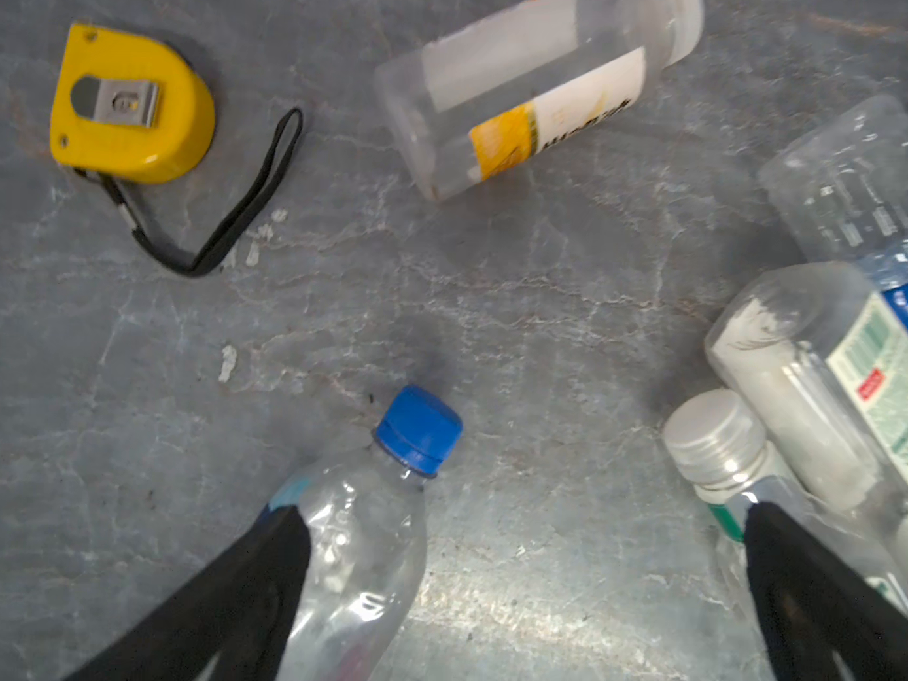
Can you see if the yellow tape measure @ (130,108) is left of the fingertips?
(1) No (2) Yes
2

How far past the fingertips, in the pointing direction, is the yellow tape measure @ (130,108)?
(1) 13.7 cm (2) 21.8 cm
1

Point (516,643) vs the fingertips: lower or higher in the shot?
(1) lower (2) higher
1

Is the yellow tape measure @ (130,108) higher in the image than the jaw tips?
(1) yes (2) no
1

